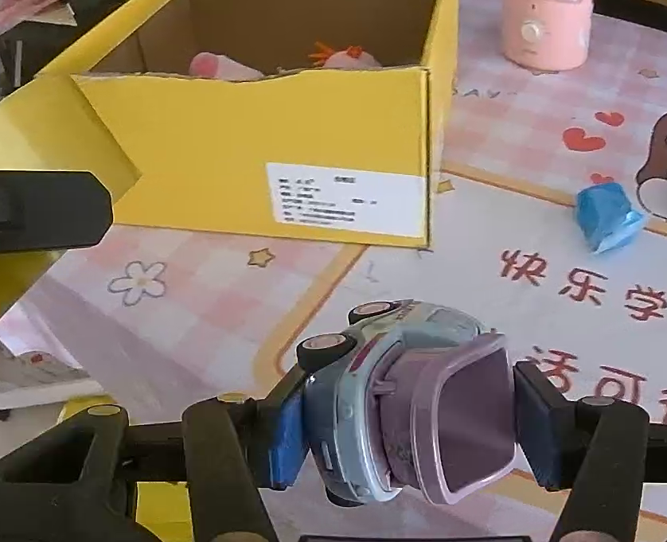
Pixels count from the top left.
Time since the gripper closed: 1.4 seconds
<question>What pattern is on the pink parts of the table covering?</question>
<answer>The pink parts have a checked gingham pattern.</answer>
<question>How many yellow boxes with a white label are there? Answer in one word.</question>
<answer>One</answer>
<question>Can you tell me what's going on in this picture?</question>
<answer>A gripper is holding a toy car with a purple open part above a table with a decorated pink and white covering, near an open yellow box.</answer>
<question>In the actual world, the yellow cardboard box @ 274,132 is how far from the blue crumpled packet @ 606,216?</question>
<answer>0.199 meters</answer>
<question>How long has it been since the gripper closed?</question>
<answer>It has been 1.4 seconds since the gripper closed.</answer>
<question>By how much does the camera's distance to the blue crumpled packet @ 606,216 exceed its distance to the small toy car @ 390,407?</question>
<answer>0.211 meters</answer>
